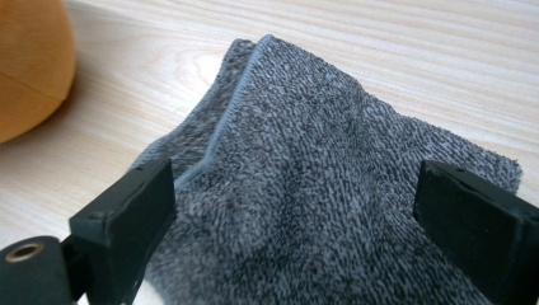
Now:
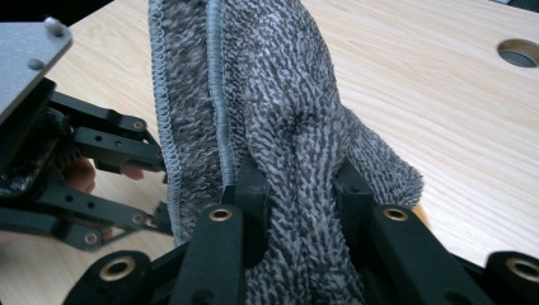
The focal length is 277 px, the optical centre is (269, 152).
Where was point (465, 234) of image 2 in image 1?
[206, 35]
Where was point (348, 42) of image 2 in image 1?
out of view
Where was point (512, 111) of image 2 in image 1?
out of view
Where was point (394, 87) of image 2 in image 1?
out of view
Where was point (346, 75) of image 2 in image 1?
out of view
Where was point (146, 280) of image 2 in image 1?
on the gripper
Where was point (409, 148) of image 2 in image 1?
out of view
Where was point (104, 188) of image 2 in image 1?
out of view
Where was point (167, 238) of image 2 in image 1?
out of view
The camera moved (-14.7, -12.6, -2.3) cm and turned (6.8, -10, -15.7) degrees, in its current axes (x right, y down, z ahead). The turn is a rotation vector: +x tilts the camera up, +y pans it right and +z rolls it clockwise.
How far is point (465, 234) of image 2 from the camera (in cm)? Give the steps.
Match in image 1: (206, 35)
Lens distortion: small
Corrected for the turn = (206, 35) rotated by (-6.8, 10, 15.7) degrees = (284, 68)
Disparity in x = 284 − 465 = -181 px
Pixels from centre = 284 − 269 = 15 px
Depth = (focal length × move right − pixels from centre × move ahead) ÷ disparity = (277 × (-14.7) − 15 × (-2.3)) ÷ (-181) = (-4071.9 − (-34.5)) ÷ (-181) = -4037.4 ÷ (-181) = 22.3 cm
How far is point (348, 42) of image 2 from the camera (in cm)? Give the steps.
Match in image 1: out of view, so can't triangulate
Depth by eye ≈ 35.0 cm
